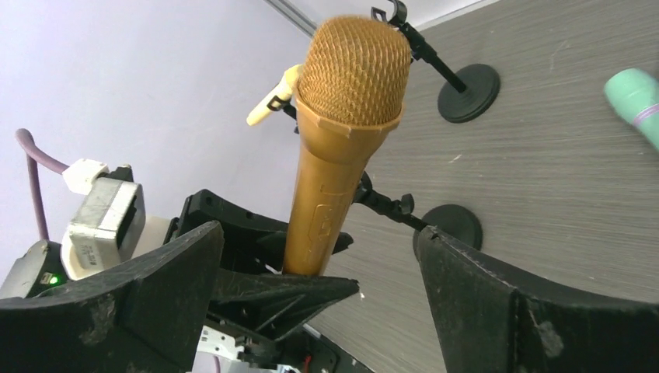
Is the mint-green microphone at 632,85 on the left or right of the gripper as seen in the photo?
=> I'm going with right.
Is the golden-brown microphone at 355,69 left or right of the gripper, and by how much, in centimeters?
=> Best guess: 1.4cm right.
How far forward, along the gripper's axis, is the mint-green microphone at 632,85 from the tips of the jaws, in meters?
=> Approximately 0.242m.
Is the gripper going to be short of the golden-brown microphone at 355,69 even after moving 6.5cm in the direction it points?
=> no
